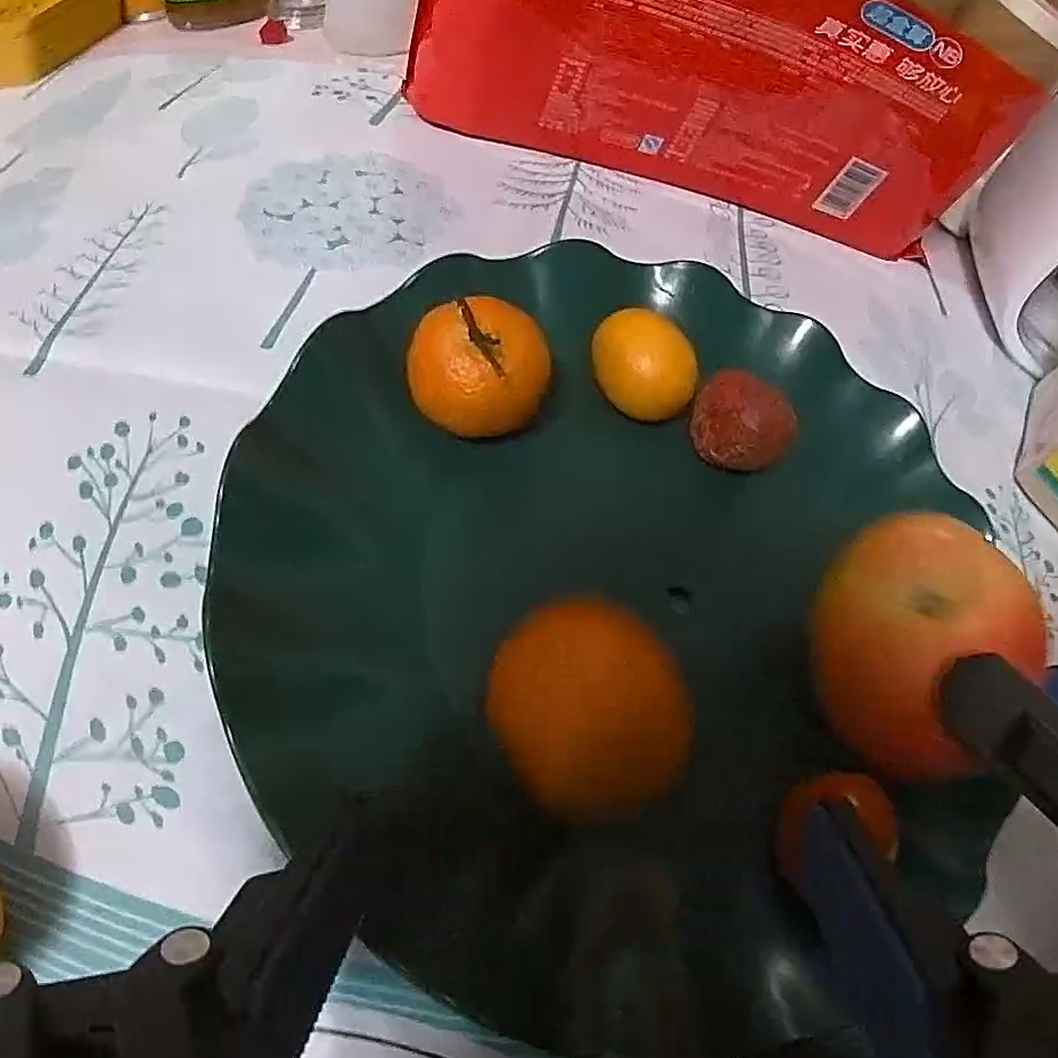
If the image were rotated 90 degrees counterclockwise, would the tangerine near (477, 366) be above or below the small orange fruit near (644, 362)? below
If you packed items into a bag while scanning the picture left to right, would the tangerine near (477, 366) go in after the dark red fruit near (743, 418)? no
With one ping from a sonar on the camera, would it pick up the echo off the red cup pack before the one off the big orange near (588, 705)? no
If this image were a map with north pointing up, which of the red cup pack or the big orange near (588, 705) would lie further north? the red cup pack
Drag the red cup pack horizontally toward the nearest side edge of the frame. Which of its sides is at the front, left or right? right
